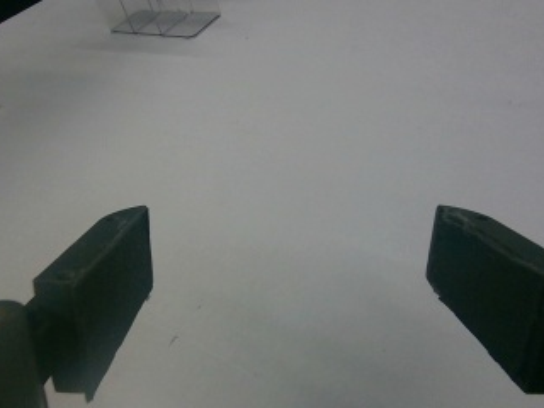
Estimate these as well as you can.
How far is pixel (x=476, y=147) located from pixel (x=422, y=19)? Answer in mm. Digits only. 175
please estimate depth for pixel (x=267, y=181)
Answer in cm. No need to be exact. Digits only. 23
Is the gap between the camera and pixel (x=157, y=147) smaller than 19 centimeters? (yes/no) no
